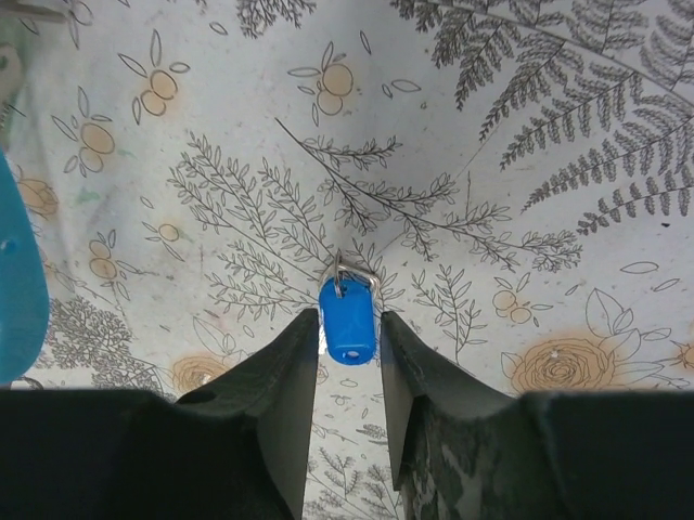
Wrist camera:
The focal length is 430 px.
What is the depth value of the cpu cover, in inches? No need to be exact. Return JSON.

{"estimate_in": null}

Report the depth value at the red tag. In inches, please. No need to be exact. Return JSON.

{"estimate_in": null}

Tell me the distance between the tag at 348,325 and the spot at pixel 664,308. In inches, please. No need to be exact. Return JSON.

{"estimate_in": 5}

